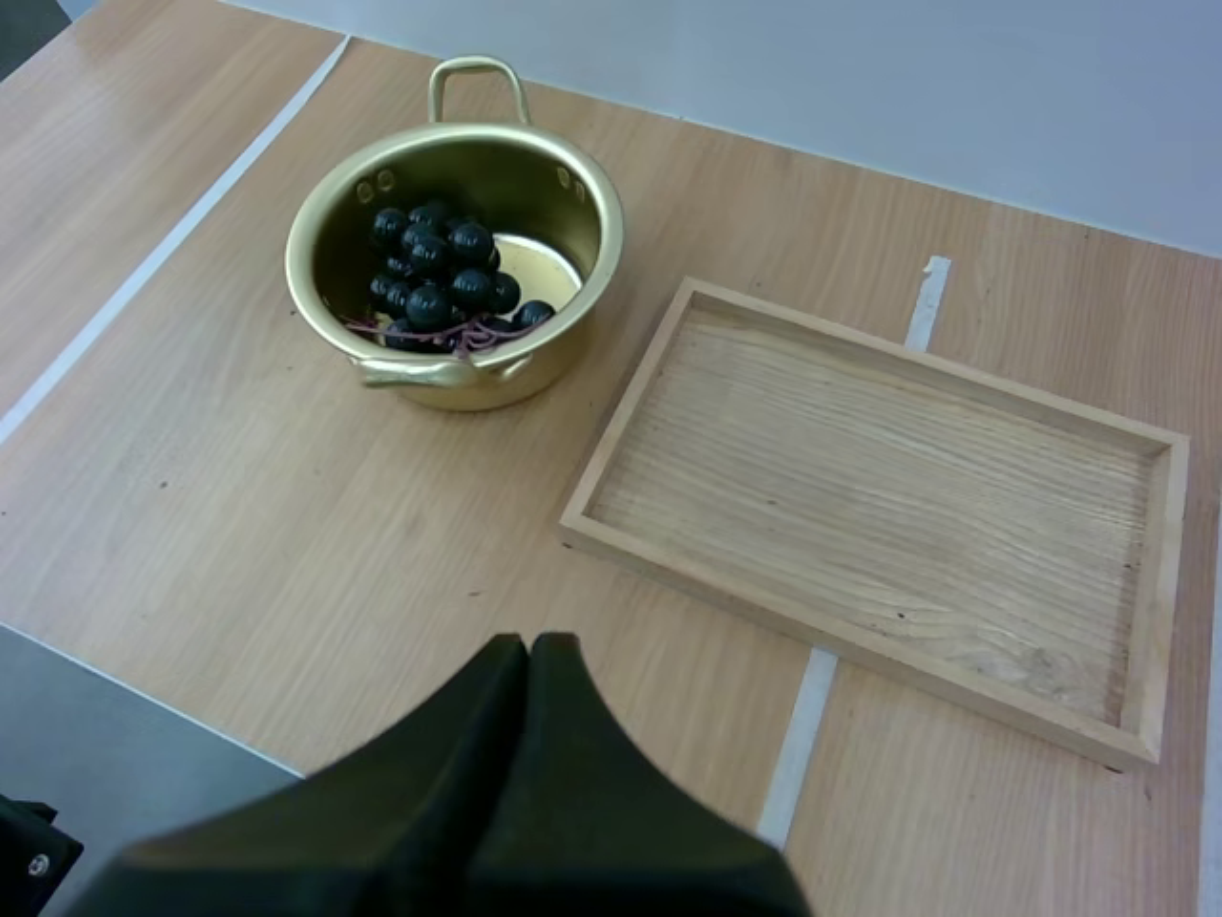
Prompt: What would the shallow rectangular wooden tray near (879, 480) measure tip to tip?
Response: 26.3 centimeters

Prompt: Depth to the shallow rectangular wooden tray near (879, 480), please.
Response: 36.3 centimeters

